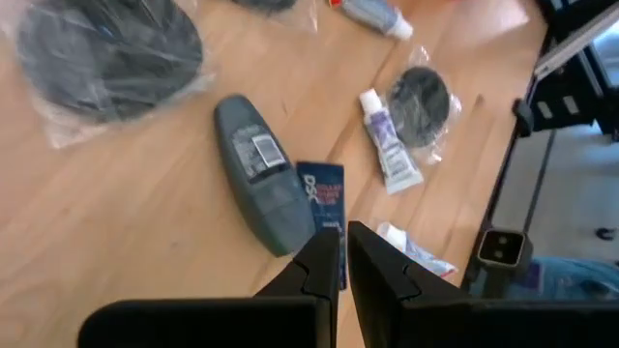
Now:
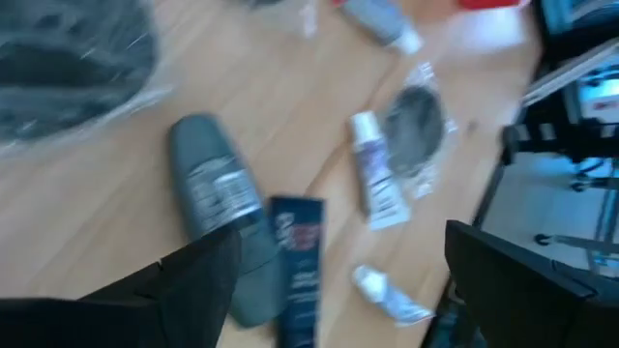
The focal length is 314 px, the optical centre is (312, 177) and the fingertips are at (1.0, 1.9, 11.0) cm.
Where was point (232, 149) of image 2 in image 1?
[262, 119]
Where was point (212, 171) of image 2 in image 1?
[249, 133]
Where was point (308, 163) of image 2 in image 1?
[326, 135]
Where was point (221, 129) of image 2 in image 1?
[252, 105]
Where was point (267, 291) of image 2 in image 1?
[298, 223]
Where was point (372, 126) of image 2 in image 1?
[378, 100]
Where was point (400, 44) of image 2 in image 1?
[396, 32]
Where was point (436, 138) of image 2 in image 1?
[441, 111]
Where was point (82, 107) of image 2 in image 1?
[155, 92]
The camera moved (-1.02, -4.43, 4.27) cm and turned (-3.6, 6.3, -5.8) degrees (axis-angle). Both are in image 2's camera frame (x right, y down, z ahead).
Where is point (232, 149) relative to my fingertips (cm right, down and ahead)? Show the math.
Match in image 1: (262, 119)
Lens distortion: small
Without the rotation = (262, 119) rotated by (3.6, -6.3, 5.8) degrees = (232, 90)
Parallax in y = 90 - 149 = -59 px
Pixels from centre = 90 - 177 = -87 px
Depth = (focal length × move down - pixels from centre × move ahead) / parallax = (314 × (-4.43) - (-87) × 4.27) / (-59) = (-1391.02 - (-371.49)) / (-59) = -1019.53 / (-59) = 17.3 cm
Right of the camera = (x - centre x) × depth / focal length = (232 - 312) × 17.3 / 314 = -4.4 cm
Down from the camera = (y - centre y) × depth / focal length = (149 - 177) × 17.3 / 314 = -1.5 cm
From the fingertips = (right, down, depth) - fingertips = (-4.4, -1.5, 17.3) - (1.0, 1.9, 11.0) = (-5.4, -3.4, 6.3) cm
Between the fingers? no
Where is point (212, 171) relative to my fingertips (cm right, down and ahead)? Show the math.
Match in image 1: (249, 133)
Lens distortion: small
Without the rotation = (249, 133) rotated by (3.6, -6.3, 5.8) degrees = (217, 103)
Parallax in y = 103 - 171 = -68 px
Pixels from centre = 103 - 177 = -74 px
Depth = (focal length × move down - pixels from centre × move ahead) / parallax = (314 × (-4.43) - (-74) × 4.27) / (-68) = (-1391.02 - (-315.98)) / (-68) = -1075.04 / (-68) = 15.8 cm
Right of the camera = (x - centre x) × depth / focal length = (212 - 312) × 15.8 / 314 = -5.0 cm
Down from the camera = (y - centre y) × depth / focal length = (171 - 177) × 15.8 / 314 = -0.3 cm
From the fingertips = (right, down, depth) - fingertips = (-5.0, -0.3, 15.8) - (1.0, 1.9, 11.0) = (-6.0, -2.2, 4.8) cm
Between the fingers? no
